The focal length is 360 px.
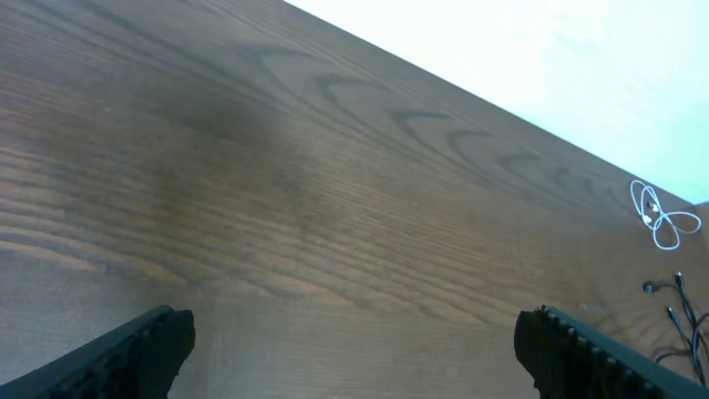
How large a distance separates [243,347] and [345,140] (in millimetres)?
243

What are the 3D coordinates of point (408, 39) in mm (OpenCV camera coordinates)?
(69, -218, 486)

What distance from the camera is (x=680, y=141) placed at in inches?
25.69

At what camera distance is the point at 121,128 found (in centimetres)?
30.9

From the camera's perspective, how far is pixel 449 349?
404 millimetres

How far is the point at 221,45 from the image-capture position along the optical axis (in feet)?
1.249

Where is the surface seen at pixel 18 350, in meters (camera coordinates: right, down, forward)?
(-0.226, 0.100, 0.238)

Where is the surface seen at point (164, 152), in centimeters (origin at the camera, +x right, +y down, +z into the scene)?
(-17.3, -4.3, 32.1)

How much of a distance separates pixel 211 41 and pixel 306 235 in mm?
228

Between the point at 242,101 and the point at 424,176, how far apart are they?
0.783 ft

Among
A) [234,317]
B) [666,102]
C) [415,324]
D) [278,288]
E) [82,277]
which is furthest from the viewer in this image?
[666,102]

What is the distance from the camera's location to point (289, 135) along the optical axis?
388 mm

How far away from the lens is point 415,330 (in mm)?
390

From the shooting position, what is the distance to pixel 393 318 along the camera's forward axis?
1.252ft

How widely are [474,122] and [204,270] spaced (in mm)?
436

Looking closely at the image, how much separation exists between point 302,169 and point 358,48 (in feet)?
0.668

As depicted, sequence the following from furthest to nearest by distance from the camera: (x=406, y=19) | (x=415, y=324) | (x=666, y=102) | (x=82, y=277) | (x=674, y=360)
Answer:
(x=674, y=360)
(x=666, y=102)
(x=406, y=19)
(x=415, y=324)
(x=82, y=277)

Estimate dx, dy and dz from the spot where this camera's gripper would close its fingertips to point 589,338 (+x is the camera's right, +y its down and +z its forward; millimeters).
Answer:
(50, -5, -20)

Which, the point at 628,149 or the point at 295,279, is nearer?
the point at 295,279

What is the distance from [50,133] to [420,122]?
396mm

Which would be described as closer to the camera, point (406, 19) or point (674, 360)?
point (406, 19)

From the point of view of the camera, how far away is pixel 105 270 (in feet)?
0.898

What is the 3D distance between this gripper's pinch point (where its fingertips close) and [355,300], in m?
0.280

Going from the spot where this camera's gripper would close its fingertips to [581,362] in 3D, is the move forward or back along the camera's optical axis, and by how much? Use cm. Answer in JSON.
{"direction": "back", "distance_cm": 1.9}

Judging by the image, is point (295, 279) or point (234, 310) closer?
point (234, 310)

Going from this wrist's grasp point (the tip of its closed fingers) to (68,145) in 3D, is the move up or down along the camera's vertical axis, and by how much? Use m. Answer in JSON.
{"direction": "up", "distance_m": 0.077}

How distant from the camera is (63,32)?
0.310 metres
